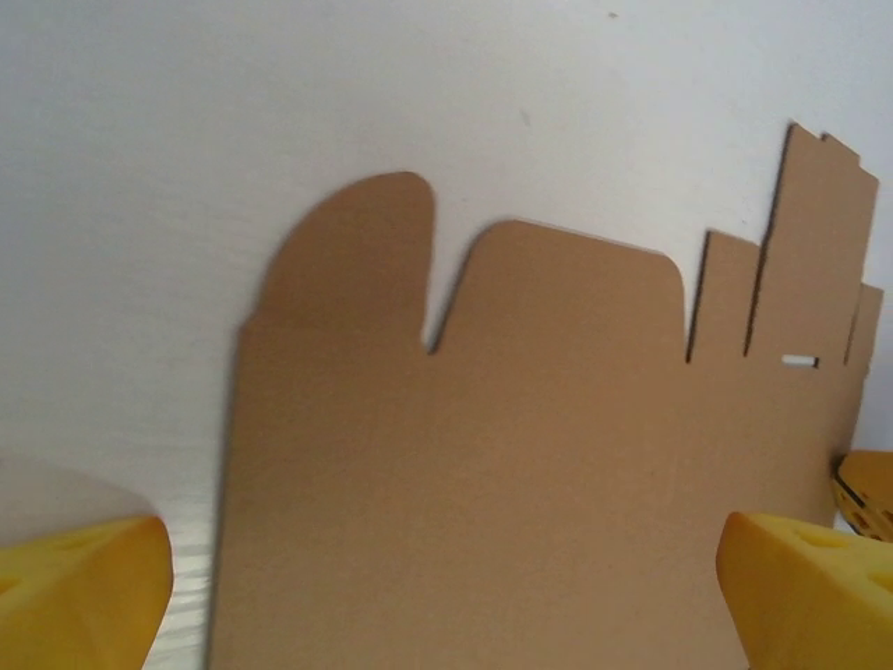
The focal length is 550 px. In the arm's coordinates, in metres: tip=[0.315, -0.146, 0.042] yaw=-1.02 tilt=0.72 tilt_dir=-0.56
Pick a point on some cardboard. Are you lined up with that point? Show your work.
Cardboard: pixel (507, 499)
Spot straight below the gripper: (373, 484)
Error right in the image ≈ 0.037 m
Error up in the image ≈ -0.014 m
Image right, in the arm's axes = (cos(yaw), sin(yaw)) = (cos(-1.02), sin(-1.02)) = (0.523, -0.852)
Image up, in the arm's axes = (-sin(yaw), cos(yaw)) = (0.852, 0.523)
Move = error right × image right + error up × image up = 0.037 × (0.523, -0.852) + (-0.014) × (0.852, 0.523) = (0.007, -0.039) m
Target = tip + move = (0.315, -0.146) + (0.007, -0.039) = (0.322, -0.185) m
Distance to move = √(0.007² + (-0.039)²) = 0.040 m
Lined up (within 0.02 m)? 0.040 ≥ 0.02, so no
